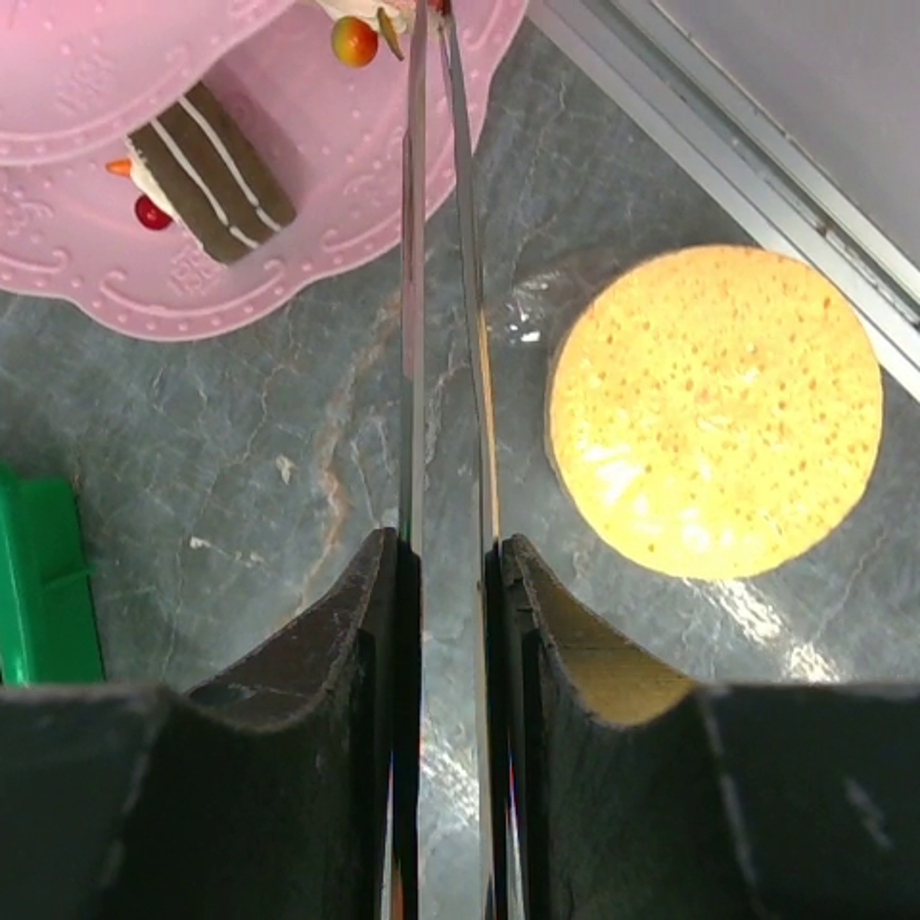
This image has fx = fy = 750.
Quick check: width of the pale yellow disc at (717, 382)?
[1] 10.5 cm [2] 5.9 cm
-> 1
